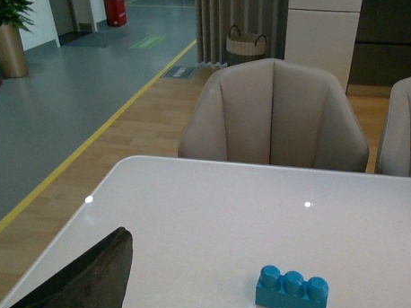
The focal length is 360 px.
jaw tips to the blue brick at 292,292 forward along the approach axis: 24.1 centimeters
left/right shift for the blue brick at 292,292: Right 5.5 centimeters
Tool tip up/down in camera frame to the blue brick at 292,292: Down
